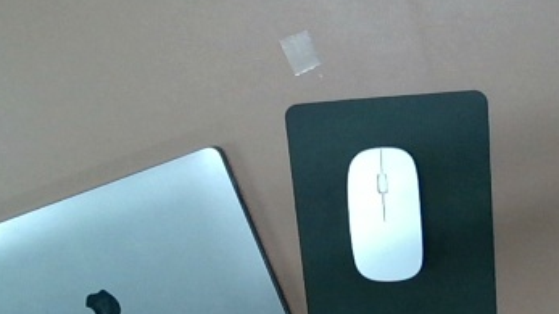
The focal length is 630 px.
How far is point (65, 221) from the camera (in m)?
0.53
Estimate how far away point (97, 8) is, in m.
0.50
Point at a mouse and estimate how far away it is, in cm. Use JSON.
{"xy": [387, 240], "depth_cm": 51.1}
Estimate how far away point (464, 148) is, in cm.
50.1
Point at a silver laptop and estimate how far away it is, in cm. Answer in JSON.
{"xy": [121, 300], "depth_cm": 54.6}
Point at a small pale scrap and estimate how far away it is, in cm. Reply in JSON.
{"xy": [297, 47], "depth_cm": 49.3}
